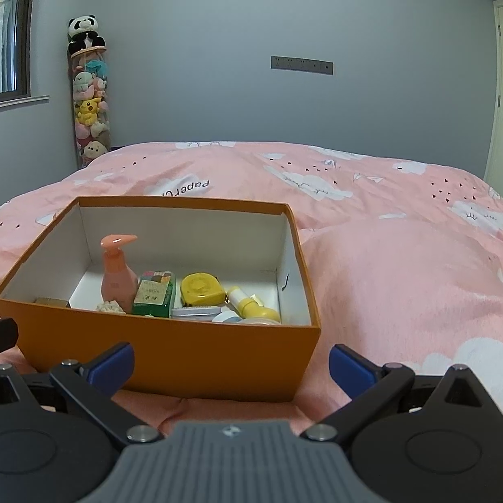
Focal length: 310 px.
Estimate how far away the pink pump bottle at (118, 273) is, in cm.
36.8
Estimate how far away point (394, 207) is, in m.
0.686
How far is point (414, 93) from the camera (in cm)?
159.0
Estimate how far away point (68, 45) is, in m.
1.444
